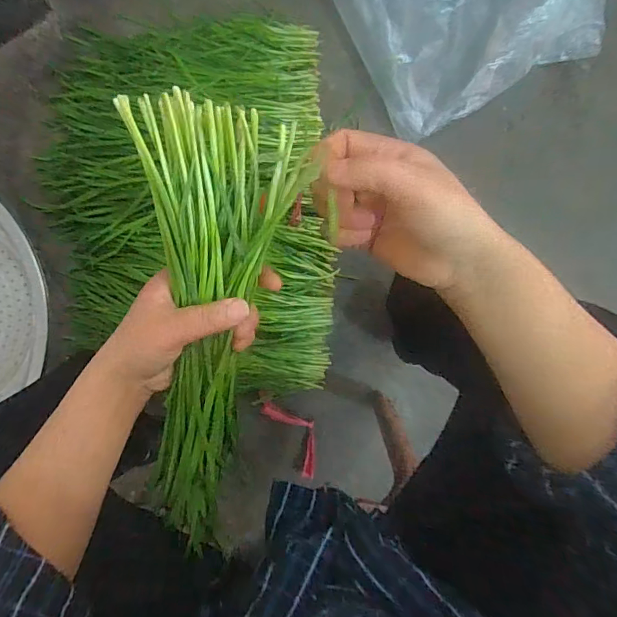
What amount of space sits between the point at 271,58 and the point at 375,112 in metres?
0.208

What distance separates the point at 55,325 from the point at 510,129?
2.928 feet

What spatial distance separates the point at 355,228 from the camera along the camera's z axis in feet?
0.949

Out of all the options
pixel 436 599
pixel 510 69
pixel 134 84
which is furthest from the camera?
pixel 510 69

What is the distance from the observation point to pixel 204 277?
0.285m

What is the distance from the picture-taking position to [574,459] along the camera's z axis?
288 millimetres

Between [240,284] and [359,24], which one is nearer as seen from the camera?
[240,284]

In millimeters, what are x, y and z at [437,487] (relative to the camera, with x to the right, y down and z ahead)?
(105, 149, 427)

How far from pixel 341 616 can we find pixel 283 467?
0.465 meters

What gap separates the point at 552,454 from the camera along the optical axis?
11.74 inches

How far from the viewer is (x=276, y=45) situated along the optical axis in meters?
0.691

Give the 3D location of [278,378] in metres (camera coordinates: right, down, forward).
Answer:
(-0.056, 0.104, 0.721)

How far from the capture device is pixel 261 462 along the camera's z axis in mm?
822

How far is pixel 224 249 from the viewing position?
0.949 ft

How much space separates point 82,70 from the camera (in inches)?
27.01

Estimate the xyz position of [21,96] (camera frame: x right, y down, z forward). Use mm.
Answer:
(-511, -376, 675)

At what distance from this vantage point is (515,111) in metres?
0.808

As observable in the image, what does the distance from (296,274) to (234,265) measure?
422 millimetres

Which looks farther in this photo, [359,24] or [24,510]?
[359,24]

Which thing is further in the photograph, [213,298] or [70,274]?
[70,274]

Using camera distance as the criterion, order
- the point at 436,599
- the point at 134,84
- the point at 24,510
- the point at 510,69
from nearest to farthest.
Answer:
the point at 24,510 → the point at 436,599 → the point at 134,84 → the point at 510,69

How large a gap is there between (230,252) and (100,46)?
0.676 metres

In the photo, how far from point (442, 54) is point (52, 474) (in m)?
0.821
